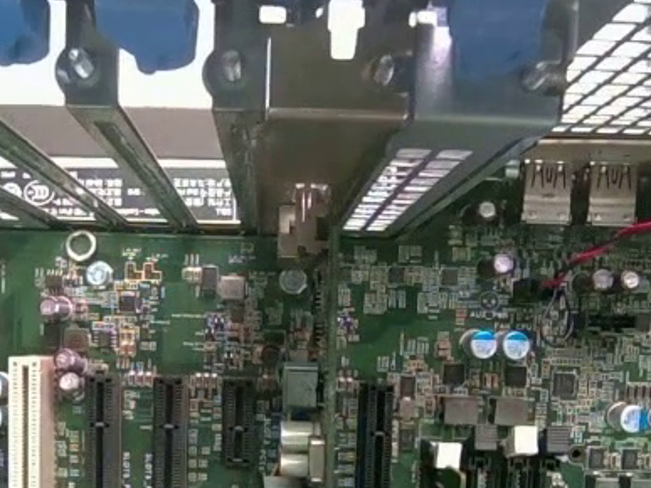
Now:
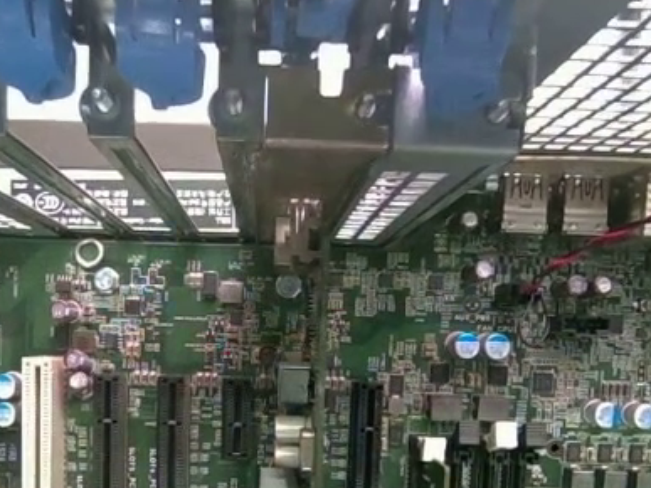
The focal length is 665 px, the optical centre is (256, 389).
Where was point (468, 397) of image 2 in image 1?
[484, 400]
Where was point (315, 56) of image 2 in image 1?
[323, 12]
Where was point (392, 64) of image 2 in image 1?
[414, 22]
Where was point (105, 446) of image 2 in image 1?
[97, 451]
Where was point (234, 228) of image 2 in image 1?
[235, 219]
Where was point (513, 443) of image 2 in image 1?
[534, 449]
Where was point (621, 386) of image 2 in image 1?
[648, 387]
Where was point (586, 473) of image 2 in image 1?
[610, 481]
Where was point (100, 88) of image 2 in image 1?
[78, 49]
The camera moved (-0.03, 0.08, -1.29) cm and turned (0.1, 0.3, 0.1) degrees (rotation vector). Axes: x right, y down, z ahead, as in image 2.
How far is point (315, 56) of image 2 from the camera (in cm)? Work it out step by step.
Match in image 1: (323, 12)
Lens distortion: small
Without the rotation = (323, 12) rotated by (-0.1, -0.3, -0.1) degrees = (319, 14)
Parallax in y = 14 - 56 = -42 px
Pixels from centre = 14 - 389 = -375 px
Depth = (focal length · move down - pixels from centre · move ahead) / parallax = (665 · 0.08 - (-375) · (-1.29)) / (-42) = (53.2 - 483.75) / (-42) = -430.55 / (-42) = 10.3 cm
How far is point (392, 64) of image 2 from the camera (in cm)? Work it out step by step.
Match in image 1: (414, 22)
Lens distortion: small
Without the rotation = (414, 22) rotated by (-0.1, -0.3, -0.1) degrees = (410, 24)
Parallax in y = 24 - 64 = -40 px
Pixels from centre = 24 - 389 = -365 px
Depth = (focal length · move down - pixels from centre · move ahead) / parallax = (665 · 0.08 - (-365) · (-1.29)) / (-40) = (53.2 - 470.85) / (-40) = -417.65 / (-40) = 10.4 cm
